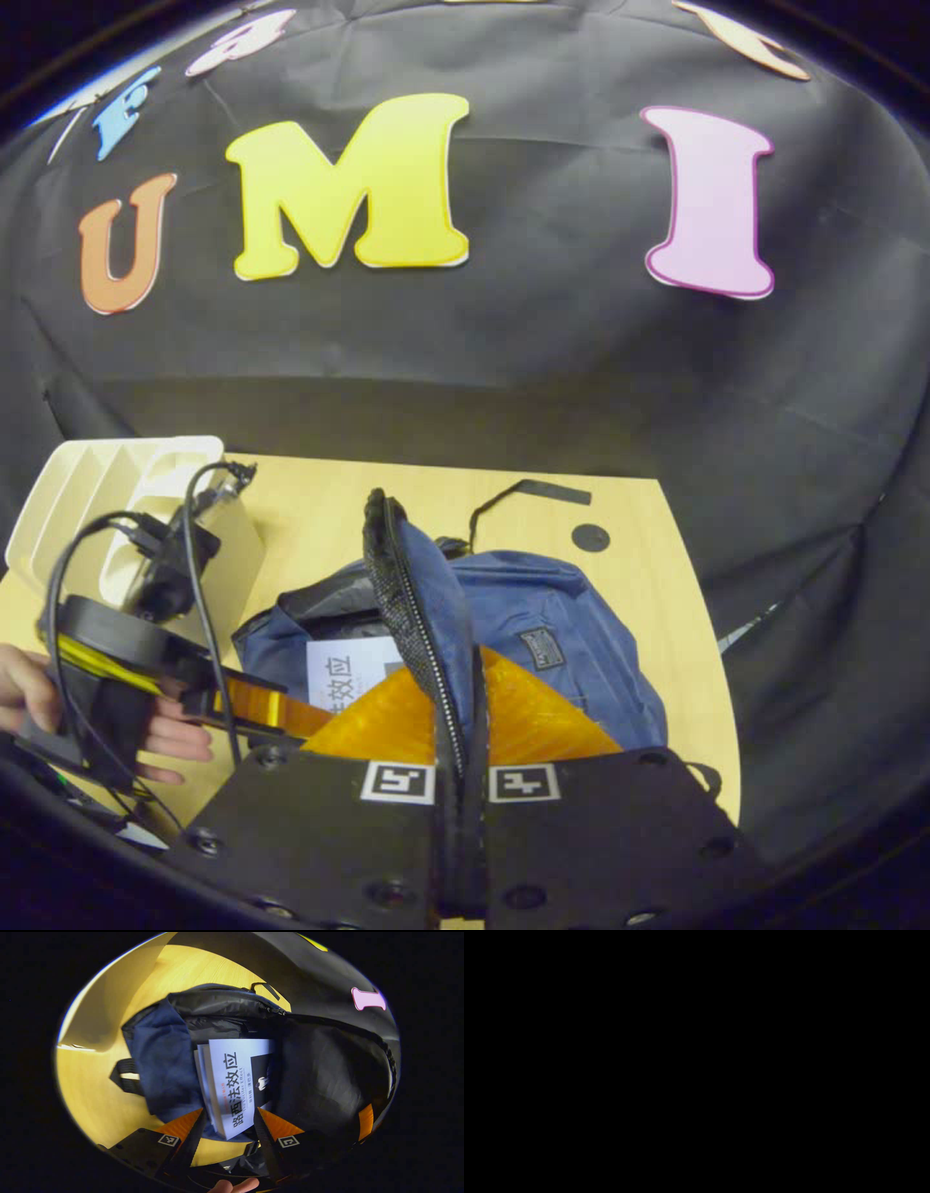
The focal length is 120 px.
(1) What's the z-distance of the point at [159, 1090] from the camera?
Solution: It's roughly 13.2 cm from the lens.
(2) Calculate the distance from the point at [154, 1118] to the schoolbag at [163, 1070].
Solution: It comes to 9.8 cm.
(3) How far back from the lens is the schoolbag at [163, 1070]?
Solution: Roughly 13.6 cm from the viewpoint.
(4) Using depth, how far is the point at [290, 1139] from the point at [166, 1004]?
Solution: They're about 20.6 cm apart.
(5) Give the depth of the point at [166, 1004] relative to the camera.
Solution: Estimated at 11.3 cm.
